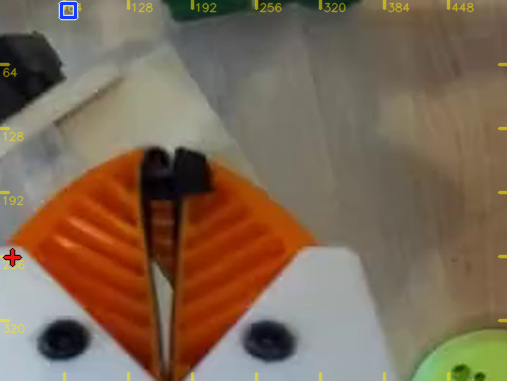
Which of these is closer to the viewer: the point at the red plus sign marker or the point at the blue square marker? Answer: point at the red plus sign marker
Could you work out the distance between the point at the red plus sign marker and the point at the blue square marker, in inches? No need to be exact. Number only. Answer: 10
